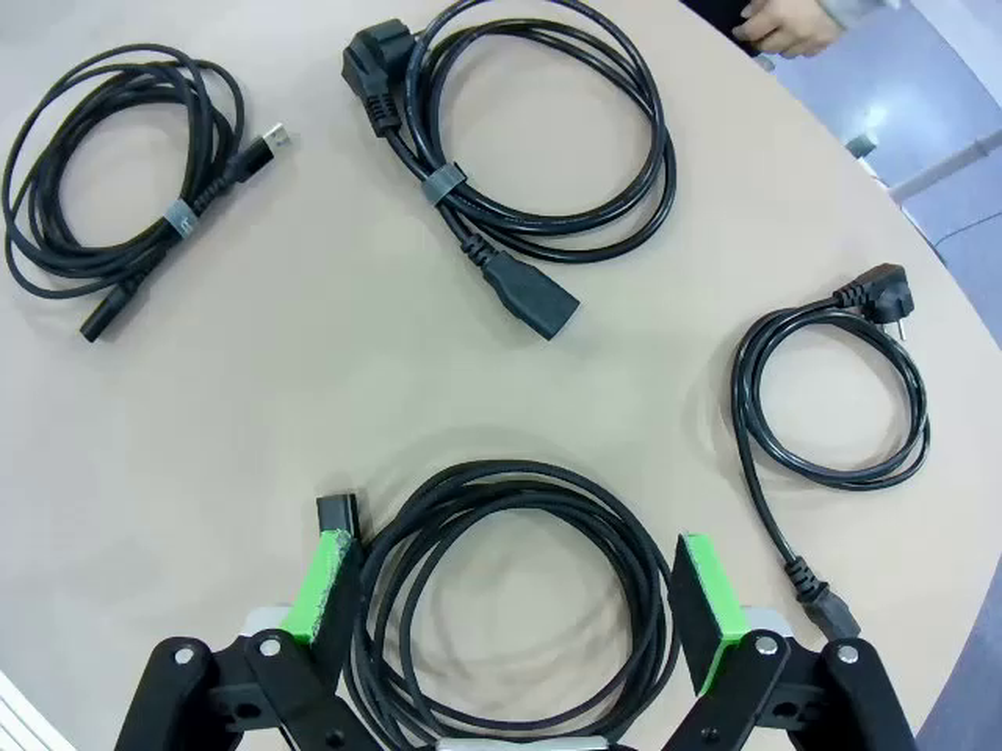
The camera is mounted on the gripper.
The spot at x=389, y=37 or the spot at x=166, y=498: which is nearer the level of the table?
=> the spot at x=166, y=498
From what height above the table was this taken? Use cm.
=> about 25.7 centimeters
